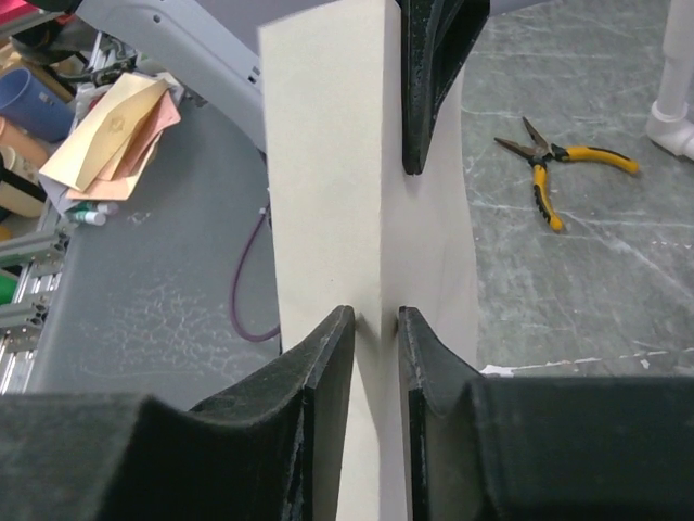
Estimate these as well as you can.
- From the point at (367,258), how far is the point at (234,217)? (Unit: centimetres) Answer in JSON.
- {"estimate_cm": 54.7}
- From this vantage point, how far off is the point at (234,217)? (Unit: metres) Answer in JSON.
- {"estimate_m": 0.669}
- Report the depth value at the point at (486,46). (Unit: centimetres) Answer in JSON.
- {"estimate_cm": 63.8}
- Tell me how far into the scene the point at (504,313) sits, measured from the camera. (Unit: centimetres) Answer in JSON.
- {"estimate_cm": 47.4}
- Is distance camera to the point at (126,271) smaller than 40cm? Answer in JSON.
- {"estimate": false}
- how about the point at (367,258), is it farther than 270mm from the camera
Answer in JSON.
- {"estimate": false}
